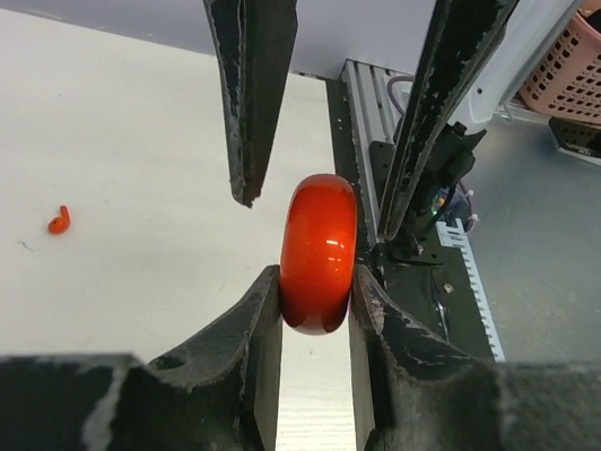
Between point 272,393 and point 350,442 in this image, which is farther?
point 350,442

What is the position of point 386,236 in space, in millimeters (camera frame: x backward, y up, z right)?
(-125, -3, 25)

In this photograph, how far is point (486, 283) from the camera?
1.692 feet

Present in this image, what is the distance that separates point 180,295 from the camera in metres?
0.413

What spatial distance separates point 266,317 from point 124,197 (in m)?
0.403

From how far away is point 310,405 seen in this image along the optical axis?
38.2 centimetres

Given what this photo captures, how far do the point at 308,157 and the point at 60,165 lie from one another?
282mm

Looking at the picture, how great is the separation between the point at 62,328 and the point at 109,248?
8.4cm

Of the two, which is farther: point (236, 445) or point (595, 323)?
point (595, 323)

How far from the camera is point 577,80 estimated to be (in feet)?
2.364

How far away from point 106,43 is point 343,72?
36.7 cm

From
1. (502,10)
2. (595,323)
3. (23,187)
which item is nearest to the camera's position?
(502,10)

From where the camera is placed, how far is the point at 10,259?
0.392m

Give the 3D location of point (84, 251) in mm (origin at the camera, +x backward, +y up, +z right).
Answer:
(-414, -24, -199)

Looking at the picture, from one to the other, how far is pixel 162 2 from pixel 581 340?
729 mm

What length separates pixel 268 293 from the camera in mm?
117

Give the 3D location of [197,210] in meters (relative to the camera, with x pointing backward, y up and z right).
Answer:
(-0.474, 0.016, -0.109)

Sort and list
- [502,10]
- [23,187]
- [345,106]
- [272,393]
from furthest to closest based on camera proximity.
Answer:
[345,106], [23,187], [272,393], [502,10]

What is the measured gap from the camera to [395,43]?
721mm

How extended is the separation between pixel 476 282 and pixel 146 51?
0.533 m

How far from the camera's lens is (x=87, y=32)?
0.607 meters

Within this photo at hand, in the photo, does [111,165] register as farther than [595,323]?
No

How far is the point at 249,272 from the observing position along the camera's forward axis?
0.446 metres
